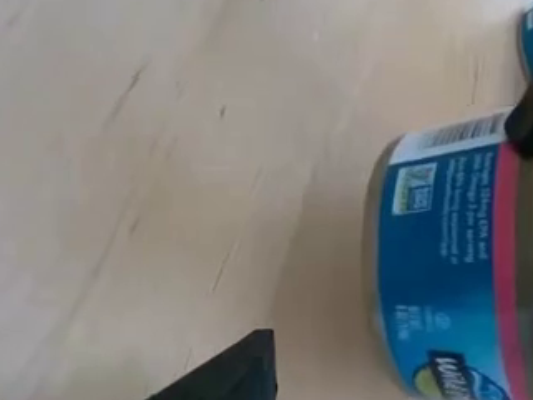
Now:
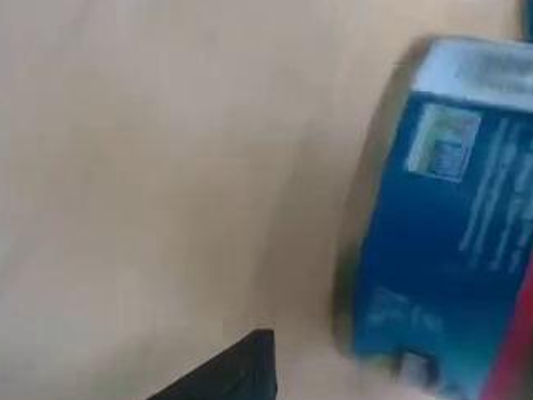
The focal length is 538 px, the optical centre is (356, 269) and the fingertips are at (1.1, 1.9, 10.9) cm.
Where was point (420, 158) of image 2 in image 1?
[401, 203]
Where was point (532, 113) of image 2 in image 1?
[470, 149]
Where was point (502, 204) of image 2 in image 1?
[462, 213]
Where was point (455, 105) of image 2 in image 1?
[418, 163]
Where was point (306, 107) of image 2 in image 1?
[310, 156]
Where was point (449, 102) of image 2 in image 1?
[413, 162]
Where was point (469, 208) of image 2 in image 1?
[440, 223]
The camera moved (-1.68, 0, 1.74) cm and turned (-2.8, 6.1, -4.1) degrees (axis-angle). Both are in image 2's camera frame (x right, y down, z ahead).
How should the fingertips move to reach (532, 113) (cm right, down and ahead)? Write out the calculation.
Same point in image 1: (470, 149)
Lens distortion: small
Corrected for the turn = (470, 149) rotated by (2.8, -6.1, 4.1) degrees = (421, 130)
Shift in x = 421 - 532 = -111 px
Pixels from centre = 421 - 356 = 65 px
Depth = (focal length * move right - pixels from centre * move ahead) / shift = (538 * (-1.68) - 65 * 1.74) / (-111) = (-903.84 - 113.1) / (-111) = -1016.94 / (-111) = 9.2 cm
Right of the camera = (x - centre x) * depth / focal length = (532 - 356) * 9.2 / 538 = 3.0 cm
Down from the camera = (y - centre y) * depth / focal length = (113 - 269) * 9.2 / 538 = -2.7 cm
Offset = (right, down, depth) - fingertips = (3.0, -2.7, 9.2) - (1.1, 1.9, 10.9) = (1.9, -4.6, -1.7) cm
Between the fingers? no
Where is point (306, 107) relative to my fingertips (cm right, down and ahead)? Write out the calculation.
Same point in image 1: (310, 156)
Lens distortion: small
Corrected for the turn = (310, 156) rotated by (2.8, -6.1, 4.1) degrees = (260, 121)
Shift in x = 260 - 306 = -46 px
Pixels from centre = 260 - 356 = -96 px
Depth = (focal length * move right - pixels from centre * move ahead) / shift = (538 * (-1.68) - (-96) * 1.74) / (-46) = (-903.84 - (-167.04)) / (-46) = -736.8 / (-46) = 16.0 cm
Right of the camera = (x - centre x) * depth / focal length = (306 - 356) * 16.0 / 538 = -1.5 cm
Down from the camera = (y - centre y) * depth / focal length = (107 - 269) * 16.0 / 538 = -4.8 cm
Offset = (right, down, depth) - fingertips = (-1.5, -4.8, 16.0) - (1.1, 1.9, 10.9) = (-2.6, -6.7, 5.1) cm
Between the fingers? no
